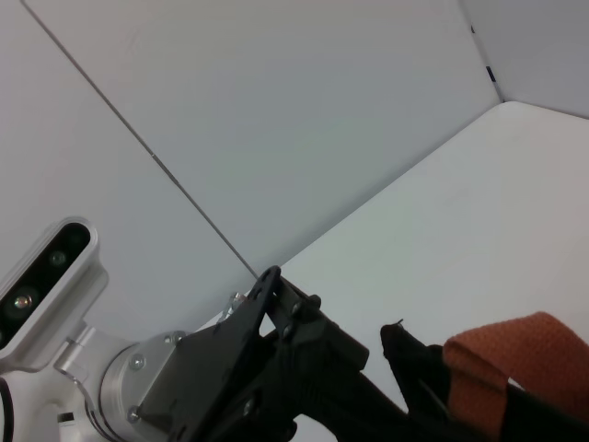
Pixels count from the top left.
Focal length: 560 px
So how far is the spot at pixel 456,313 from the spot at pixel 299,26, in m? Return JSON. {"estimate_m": 0.357}
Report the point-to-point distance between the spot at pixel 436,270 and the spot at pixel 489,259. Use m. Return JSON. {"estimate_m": 0.054}
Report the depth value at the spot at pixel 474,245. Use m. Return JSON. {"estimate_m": 0.568}
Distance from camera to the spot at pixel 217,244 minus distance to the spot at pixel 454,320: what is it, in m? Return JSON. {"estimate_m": 0.199}
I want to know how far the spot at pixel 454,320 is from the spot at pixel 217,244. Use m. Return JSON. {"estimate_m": 0.321}
